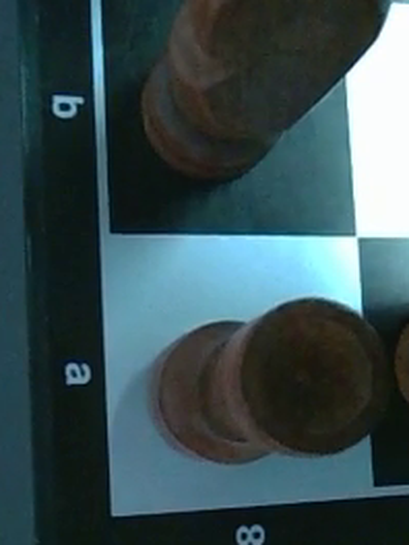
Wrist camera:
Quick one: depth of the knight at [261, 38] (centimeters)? 7.1
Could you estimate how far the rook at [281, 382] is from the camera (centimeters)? 6.5
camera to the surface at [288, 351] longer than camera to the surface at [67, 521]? No
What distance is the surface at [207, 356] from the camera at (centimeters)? 8.2
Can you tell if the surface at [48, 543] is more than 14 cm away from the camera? No
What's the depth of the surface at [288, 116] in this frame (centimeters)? 8.4
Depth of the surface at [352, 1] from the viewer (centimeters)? 6.8
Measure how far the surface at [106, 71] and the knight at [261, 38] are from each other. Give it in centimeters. 3.3
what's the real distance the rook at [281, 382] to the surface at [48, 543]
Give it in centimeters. 3.9
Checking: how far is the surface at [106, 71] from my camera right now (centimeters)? 9.9
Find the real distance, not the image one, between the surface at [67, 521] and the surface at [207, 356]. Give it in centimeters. 2.6
